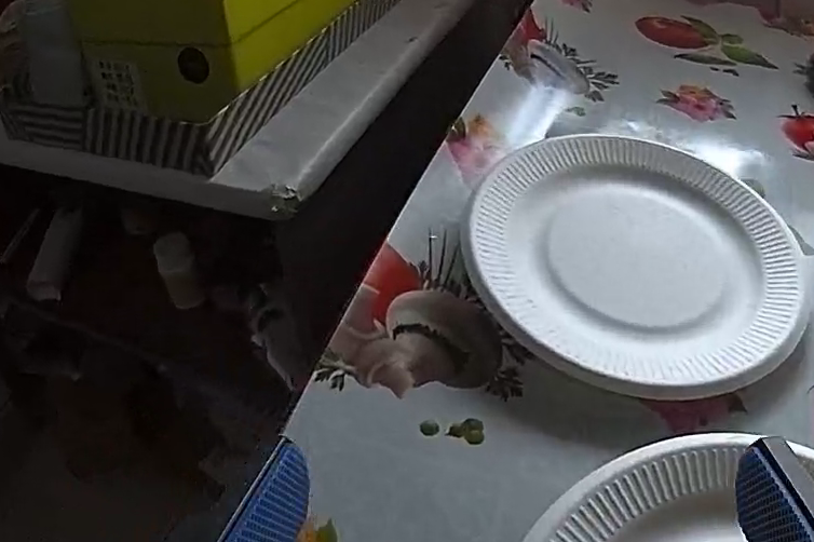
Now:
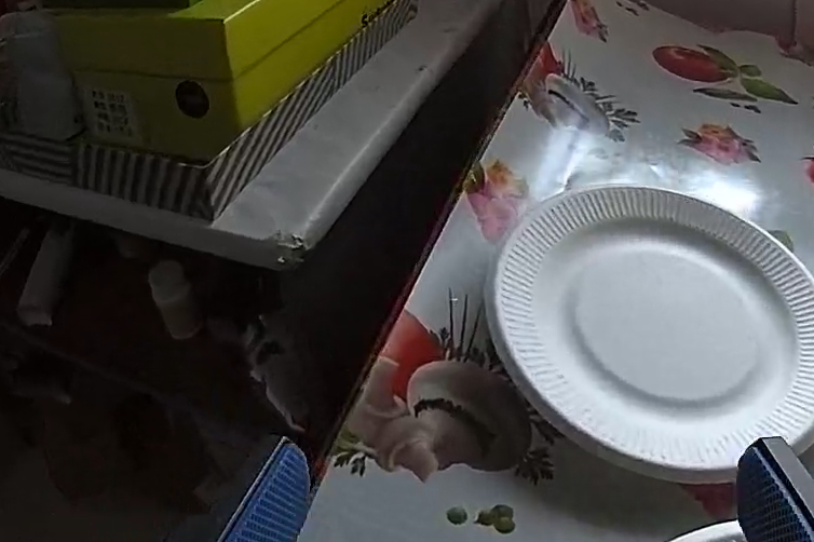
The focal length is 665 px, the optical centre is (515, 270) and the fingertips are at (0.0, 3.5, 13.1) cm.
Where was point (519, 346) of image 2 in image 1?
[492, 274]
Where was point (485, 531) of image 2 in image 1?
[455, 442]
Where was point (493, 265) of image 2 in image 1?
[470, 205]
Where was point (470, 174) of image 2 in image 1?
[452, 127]
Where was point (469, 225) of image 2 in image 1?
[449, 171]
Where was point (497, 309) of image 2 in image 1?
[472, 244]
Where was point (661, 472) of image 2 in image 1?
[624, 388]
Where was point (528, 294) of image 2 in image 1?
[501, 229]
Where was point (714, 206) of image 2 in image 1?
[686, 155]
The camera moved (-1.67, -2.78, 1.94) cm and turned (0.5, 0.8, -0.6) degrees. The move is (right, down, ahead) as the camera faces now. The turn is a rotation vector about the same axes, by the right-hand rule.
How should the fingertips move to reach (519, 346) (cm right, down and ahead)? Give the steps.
In image 1: (492, 274)
Lens distortion: small
Corrected for the turn = (492, 274) rotated by (-0.5, -0.8, 0.6) degrees = (483, 280)
Disparity in y = 280 − 346 = -66 px
Pixels from centre = 280 − 270 = 10 px
Depth = (focal length × move down − pixels from centre × move ahead) ÷ disparity = (665 × (-2.78) − 10 × 1.94) ÷ (-66) = (-1848.7 − 19.4) ÷ (-66) = -1868.1 ÷ (-66) = 28.3 cm
Right of the camera = (x − centre x) × depth ÷ focal length = (519 − 515) × 28.3 ÷ 665 = 0.2 cm
Down from the camera = (y − centre y) × depth ÷ focal length = (346 − 270) × 28.3 ÷ 665 = 3.2 cm
Offset = (right, down, depth) − fingertips = (0.2, 3.2, 28.3) − (0.0, 3.5, 13.1) = (0.2, -0.3, 15.2) cm
Would closing now pinch that exact spot? no
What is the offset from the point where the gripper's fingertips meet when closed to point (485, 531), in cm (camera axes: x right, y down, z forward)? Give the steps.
In image 1: (455, 442)
Lens distortion: too large to triangulate
Estimated depth ≈ 23.5 cm
Right of the camera ≈ -1.1 cm
Down from the camera ≈ 9.8 cm
Offset = (right, down, depth) − fingertips = (-1.1, 9.8, 23.5) − (0.0, 3.5, 13.1) = (-1.1, 6.3, 10.4) cm
Would closing now pinch that exact spot? no
